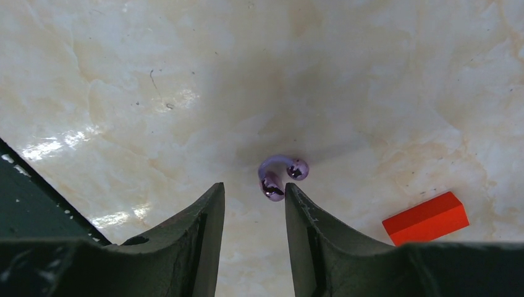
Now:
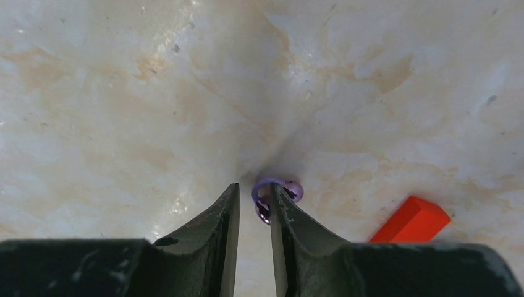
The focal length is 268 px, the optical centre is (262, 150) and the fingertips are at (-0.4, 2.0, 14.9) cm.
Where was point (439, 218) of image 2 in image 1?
[459, 220]
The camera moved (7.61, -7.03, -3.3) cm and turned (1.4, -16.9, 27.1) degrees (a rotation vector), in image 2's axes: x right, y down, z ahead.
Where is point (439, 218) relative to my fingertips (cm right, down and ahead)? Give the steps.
In image 1: (459, 220)
Lens distortion: small
Corrected for the turn = (459, 220) rotated by (-1.4, 16.9, -27.1) degrees = (638, 97)
Disparity in x = 638 - 439 = 199 px
Pixels from centre = 638 - 262 = 376 px
Depth = (focal length * move right - pixels from centre * move ahead) / disparity = (268 * 7.61 - 376 * (-3.3)) / 199 = (2039.48 - (-1240.8)) / 199 = 3280.28 / 199 = 16.5 cm
Right of the camera ~ 11.1 cm
Down from the camera ~ 4.3 cm
From the fingertips = (right, down, depth) - fingertips = (11.1, 4.3, 16.5) - (-0.4, 2.0, 14.9) = (11.5, 2.3, 1.6) cm
Would closing now pinch that exact spot? no
